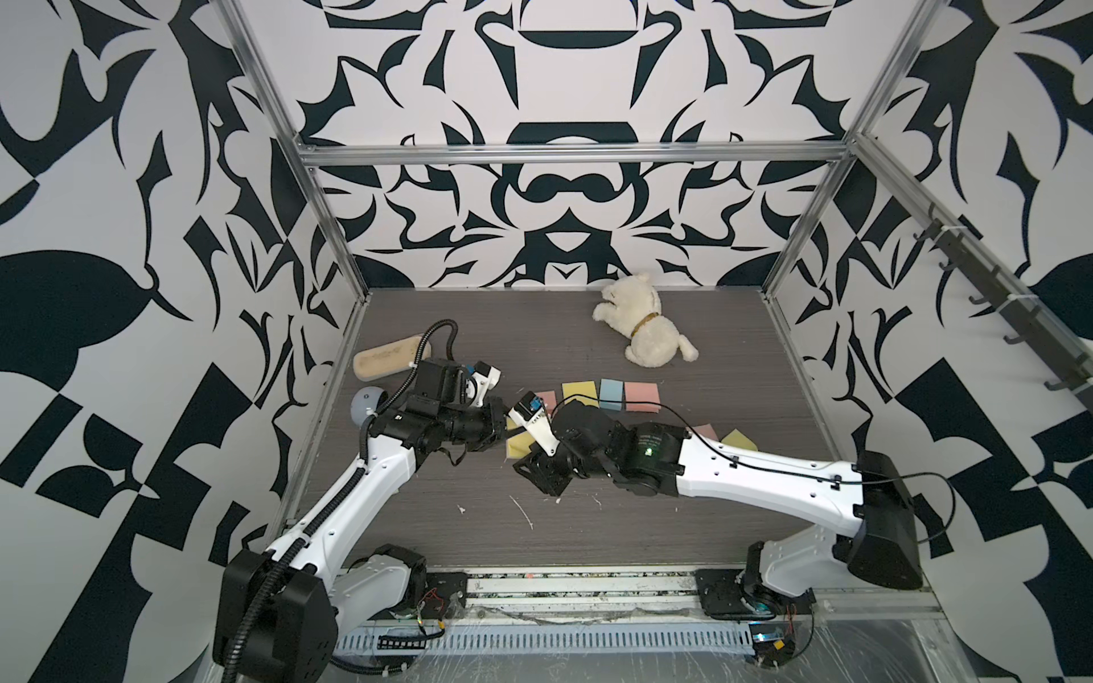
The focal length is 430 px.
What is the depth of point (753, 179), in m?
1.016
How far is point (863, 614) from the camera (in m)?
0.737
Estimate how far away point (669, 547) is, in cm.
80.8
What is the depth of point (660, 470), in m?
0.512
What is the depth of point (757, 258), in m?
1.182
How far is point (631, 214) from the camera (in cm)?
108.9
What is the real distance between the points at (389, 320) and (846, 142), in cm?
117.7
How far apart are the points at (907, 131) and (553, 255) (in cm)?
76.9
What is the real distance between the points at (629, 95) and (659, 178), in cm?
20.6
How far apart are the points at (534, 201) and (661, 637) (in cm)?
92.1
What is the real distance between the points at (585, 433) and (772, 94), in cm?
79.7
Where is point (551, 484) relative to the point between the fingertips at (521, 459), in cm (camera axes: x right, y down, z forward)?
5.0, 0.8, -9.6
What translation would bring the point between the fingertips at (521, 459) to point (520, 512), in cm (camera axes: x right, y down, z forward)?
-1.0, 14.3, 13.0
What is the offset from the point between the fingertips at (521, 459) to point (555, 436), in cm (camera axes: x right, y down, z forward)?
5.5, -7.9, -17.7
